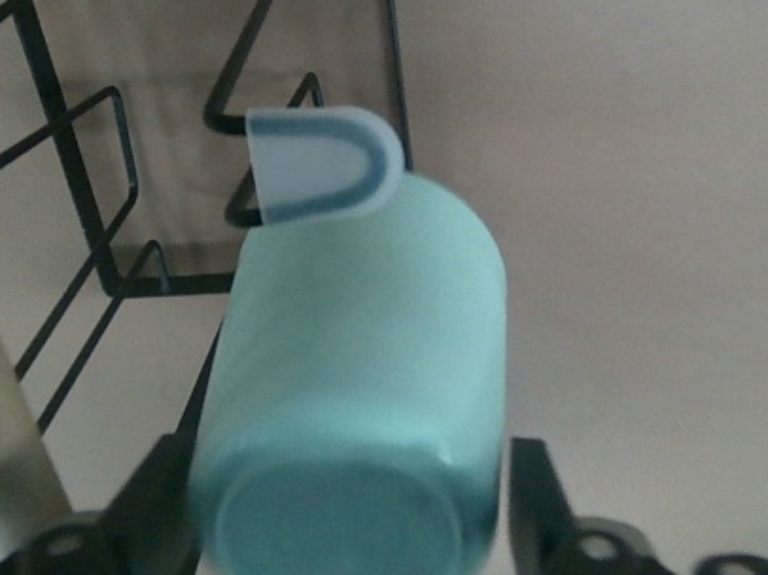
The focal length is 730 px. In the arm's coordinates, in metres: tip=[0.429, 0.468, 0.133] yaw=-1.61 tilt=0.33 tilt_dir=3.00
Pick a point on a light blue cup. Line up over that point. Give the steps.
Light blue cup: pixel (349, 451)
Spot straight below the gripper: (357, 469)
Error right in the picture ≈ 0.003 m
Error up in the picture ≈ 0.035 m
Picture right, in the arm's axes = (cos(yaw), sin(yaw)) = (cos(-1.61), sin(-1.61)) = (-0.039, -0.999)
Picture up, in the arm's axes = (-sin(yaw), cos(yaw)) = (0.999, -0.039)
Move = error right * picture right + error up * picture up = 0.003 * (-0.039, -0.999) + 0.035 * (0.999, -0.039) = (0.035, -0.004) m
Target = tip + move = (0.429, 0.468) + (0.035, -0.004) = (0.464, 0.464) m
Length of the move = sqrt(0.035^2 + (-0.004)^2) = 0.035 m
Lined up to begin with (within 0.02 m)? 0.035 >= 0.02, so no
